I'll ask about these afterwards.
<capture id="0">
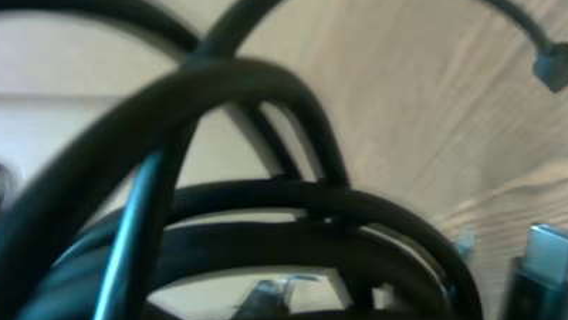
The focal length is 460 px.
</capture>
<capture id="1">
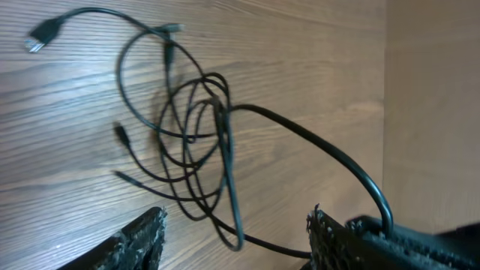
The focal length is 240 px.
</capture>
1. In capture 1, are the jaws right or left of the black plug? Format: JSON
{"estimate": "right"}
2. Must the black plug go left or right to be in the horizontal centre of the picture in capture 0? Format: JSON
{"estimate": "left"}
